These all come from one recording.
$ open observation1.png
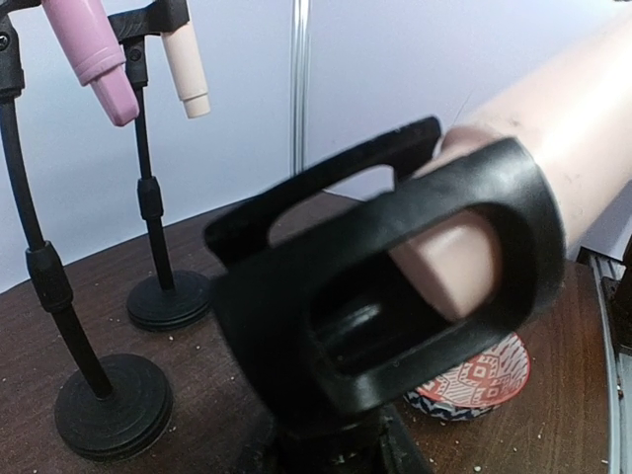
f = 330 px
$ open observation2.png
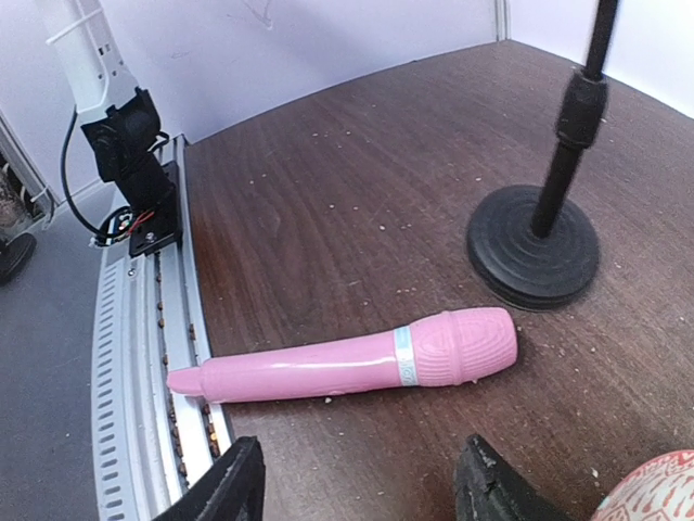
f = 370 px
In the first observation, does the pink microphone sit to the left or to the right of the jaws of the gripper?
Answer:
left
